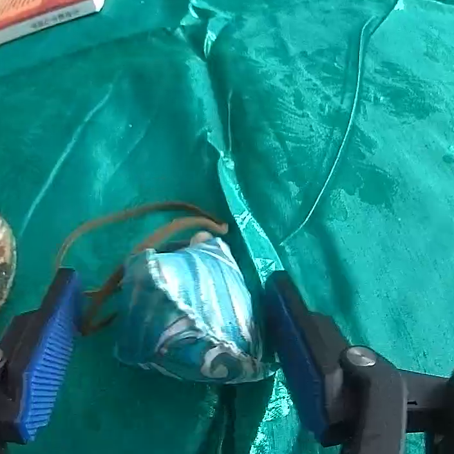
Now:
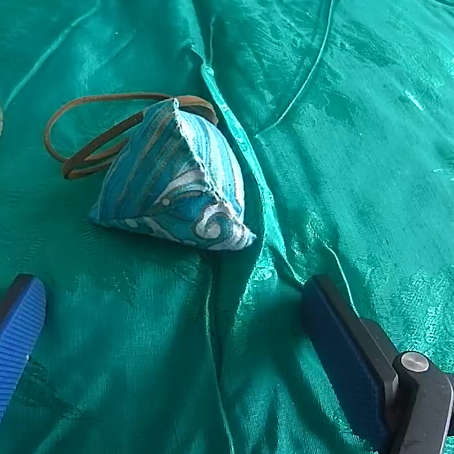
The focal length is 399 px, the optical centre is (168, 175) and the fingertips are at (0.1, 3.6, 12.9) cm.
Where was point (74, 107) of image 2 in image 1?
[87, 231]
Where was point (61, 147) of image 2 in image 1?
[79, 275]
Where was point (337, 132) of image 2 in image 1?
[372, 222]
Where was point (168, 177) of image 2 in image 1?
[160, 328]
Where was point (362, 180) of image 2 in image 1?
[400, 280]
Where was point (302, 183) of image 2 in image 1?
[331, 298]
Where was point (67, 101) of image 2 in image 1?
[81, 222]
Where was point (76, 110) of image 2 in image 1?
[90, 233]
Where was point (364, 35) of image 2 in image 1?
[399, 78]
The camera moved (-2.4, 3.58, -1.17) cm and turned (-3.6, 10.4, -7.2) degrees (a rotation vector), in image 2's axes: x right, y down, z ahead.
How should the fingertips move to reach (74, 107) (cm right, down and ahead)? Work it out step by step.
In image 1: (87, 231)
Lens distortion: small
With the camera's turn undone = (87, 231) rotated by (3.6, -10.4, 7.2) degrees = (3, 192)
Shift in y = 192 − 107 = 85 px
Pixels from centre = 192 − 175 = 17 px
Depth = (focal length × move down − pixels from centre × move ahead) / shift = (399 × 3.58 − 17 × (-1.17)) / 85 = (1428.42 − (-19.89)) / 85 = 1448.31 / 85 = 17.0 cm
Right of the camera = (x − centre x) × depth / focal length = (74 − 168) × 17.0 / 399 = -4.0 cm
Down from the camera = (y − centre y) × depth / focal length = (107 − 175) × 17.0 / 399 = -2.9 cm
From the fingertips = (right, down, depth) − fingertips = (-4.0, -2.9, 17.0) − (0.1, 3.6, 12.9) = (-4.1, -6.5, 4.1) cm
Would closing now pinch that exact spot? no
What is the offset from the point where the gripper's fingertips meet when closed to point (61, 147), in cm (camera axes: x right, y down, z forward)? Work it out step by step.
In image 1: (79, 275)
Lens distortion: small
With the camera's turn undone = (79, 275) rotated by (3.6, -10.4, 7.2) degrees = (-10, 237)
Shift in y = 237 − 147 = 90 px
Pixels from centre = 237 − 175 = 62 px
Depth = (focal length × move down − pixels from centre × move ahead) / shift = (399 × 3.58 − 62 × (-1.17)) / 90 = (1428.42 − (-72.54)) / 90 = 1500.96 / 90 = 16.7 cm
Right of the camera = (x − centre x) × depth / focal length = (61 − 168) × 16.7 / 399 = -4.5 cm
Down from the camera = (y − centre y) × depth / focal length = (147 − 175) × 16.7 / 399 = -1.2 cm
From the fingertips = (right, down, depth) − fingertips = (-4.5, -1.2, 16.7) − (0.1, 3.6, 12.9) = (-4.6, -4.8, 3.8) cm
Would closing now pinch that exact spot? no
